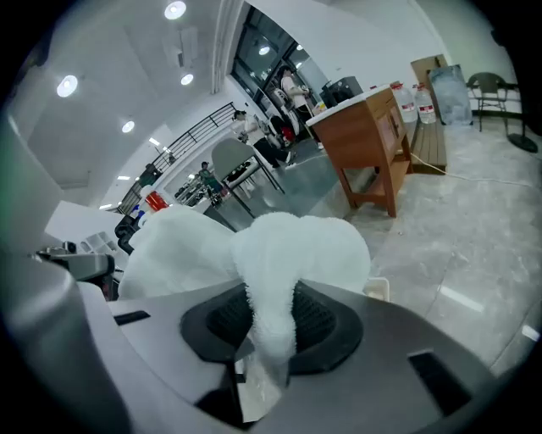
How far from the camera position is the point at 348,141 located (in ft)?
1.96

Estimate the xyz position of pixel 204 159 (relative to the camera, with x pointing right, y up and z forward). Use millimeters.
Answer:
(-3283, 2710, 5427)

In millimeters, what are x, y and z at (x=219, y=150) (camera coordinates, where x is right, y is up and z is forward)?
(-471, 584, 1015)

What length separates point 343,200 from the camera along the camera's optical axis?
959 millimetres

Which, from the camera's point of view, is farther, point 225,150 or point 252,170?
point 252,170

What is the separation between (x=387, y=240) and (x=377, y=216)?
226 millimetres

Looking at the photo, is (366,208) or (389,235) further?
(366,208)

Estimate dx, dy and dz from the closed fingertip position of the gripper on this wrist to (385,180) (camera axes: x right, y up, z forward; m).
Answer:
(0.654, 0.253, 0.468)

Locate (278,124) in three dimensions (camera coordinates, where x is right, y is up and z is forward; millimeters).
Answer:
(214, 3539, 4289)

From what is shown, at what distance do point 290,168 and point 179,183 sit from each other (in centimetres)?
570.6

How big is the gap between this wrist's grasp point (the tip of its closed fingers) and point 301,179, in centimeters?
143.7

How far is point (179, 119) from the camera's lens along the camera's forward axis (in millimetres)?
4355

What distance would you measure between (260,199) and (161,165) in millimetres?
6180

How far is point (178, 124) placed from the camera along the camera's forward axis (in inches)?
174.36

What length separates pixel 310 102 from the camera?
2875mm

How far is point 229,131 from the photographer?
5450 millimetres

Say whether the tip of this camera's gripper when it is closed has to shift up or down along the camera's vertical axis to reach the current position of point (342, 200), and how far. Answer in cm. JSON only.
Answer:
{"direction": "up", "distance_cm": 17.9}

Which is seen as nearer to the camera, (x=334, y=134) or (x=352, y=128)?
(x=352, y=128)

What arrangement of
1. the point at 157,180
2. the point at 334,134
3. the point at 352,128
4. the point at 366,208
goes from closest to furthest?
the point at 352,128 → the point at 334,134 → the point at 366,208 → the point at 157,180

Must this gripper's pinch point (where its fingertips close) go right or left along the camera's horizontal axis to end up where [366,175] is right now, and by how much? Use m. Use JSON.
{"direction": "right", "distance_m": 0.904}

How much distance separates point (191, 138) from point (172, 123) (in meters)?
1.35

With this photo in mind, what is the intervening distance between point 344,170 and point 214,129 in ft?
21.84

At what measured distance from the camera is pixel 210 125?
16.580ft

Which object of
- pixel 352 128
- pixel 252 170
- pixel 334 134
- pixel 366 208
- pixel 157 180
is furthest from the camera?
pixel 157 180

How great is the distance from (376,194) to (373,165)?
0.765 feet

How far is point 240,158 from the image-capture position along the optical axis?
44.56 inches

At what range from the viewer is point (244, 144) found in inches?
43.99
